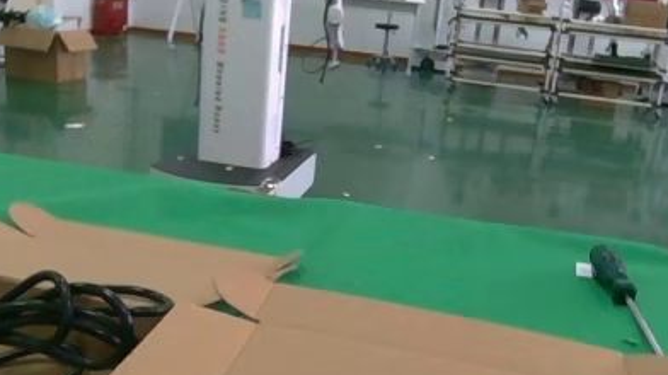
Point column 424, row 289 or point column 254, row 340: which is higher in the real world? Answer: It's point column 254, row 340.
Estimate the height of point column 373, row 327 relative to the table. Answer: Its height is 5.4 cm.
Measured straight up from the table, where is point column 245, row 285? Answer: Its height is 5.8 cm.
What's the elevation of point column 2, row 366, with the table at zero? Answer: Its height is 0.0 cm.
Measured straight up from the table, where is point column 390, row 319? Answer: Its height is 5.5 cm.
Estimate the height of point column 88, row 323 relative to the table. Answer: Its height is 5.7 cm.
